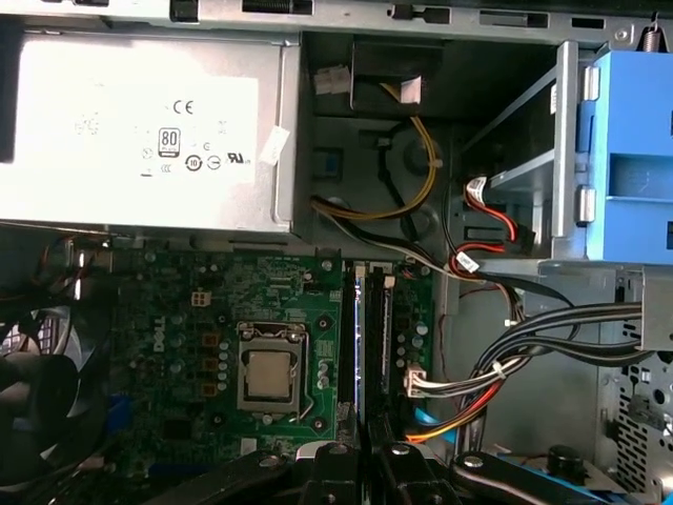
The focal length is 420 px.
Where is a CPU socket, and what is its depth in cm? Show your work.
Pixel: (269, 346)
Opposite edges: (272, 323), (272, 413)
Apparent span = 413 - 323 = 90 px
Physical span ≈ 6.6 cm
Depth = focal length · physical span / apparent span = 420 · 6.6 / 90 = 30.8 cm
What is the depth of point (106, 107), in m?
0.17
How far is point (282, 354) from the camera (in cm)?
30.4
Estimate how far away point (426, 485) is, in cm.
8.8
